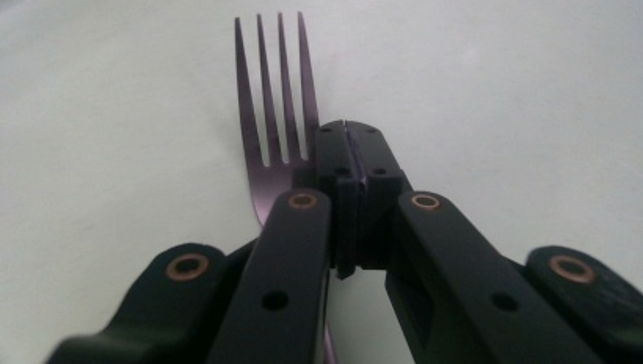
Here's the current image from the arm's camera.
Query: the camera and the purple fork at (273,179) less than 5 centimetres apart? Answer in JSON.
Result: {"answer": false}
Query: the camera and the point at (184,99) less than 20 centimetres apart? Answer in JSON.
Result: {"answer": true}
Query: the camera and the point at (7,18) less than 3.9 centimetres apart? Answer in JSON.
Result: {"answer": false}
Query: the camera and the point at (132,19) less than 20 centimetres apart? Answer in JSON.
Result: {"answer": true}
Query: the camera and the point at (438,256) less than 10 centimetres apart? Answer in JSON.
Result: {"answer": true}
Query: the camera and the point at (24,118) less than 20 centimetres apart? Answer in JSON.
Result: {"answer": true}
